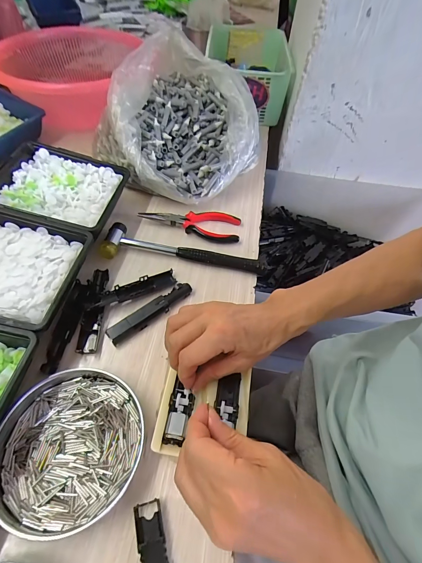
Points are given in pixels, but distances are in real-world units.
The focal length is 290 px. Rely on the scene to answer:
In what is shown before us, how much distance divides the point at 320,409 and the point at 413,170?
0.557 metres

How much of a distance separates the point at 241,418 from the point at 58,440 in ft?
0.592

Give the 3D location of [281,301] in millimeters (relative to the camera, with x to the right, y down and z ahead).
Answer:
(77, 22, 315)

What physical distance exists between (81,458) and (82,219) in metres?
0.292

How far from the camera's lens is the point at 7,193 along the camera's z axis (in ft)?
1.303

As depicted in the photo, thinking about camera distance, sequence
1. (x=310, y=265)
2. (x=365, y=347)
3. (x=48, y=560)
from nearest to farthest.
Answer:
1. (x=48, y=560)
2. (x=365, y=347)
3. (x=310, y=265)

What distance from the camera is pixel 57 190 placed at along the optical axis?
42.7 cm

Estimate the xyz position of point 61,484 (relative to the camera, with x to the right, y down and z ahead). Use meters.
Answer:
(-0.136, 0.185, 0.263)

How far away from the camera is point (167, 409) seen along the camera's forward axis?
292mm

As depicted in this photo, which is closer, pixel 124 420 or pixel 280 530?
pixel 280 530

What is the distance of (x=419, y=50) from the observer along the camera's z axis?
0.478 meters

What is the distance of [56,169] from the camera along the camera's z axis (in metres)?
0.439

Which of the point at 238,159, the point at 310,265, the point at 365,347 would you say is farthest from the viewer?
the point at 310,265

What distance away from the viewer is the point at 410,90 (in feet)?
1.711

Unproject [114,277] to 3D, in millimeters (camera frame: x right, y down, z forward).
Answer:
(-139, -6, 419)

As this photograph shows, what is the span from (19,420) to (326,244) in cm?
68.5

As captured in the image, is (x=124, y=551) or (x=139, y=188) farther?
(x=139, y=188)

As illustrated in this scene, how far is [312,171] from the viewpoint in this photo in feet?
2.188

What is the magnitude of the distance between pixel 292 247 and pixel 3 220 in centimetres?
56.2

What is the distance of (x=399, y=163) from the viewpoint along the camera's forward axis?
2.038 ft

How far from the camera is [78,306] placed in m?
0.365

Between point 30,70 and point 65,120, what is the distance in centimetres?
31.4

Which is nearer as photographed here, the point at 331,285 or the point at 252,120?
the point at 331,285
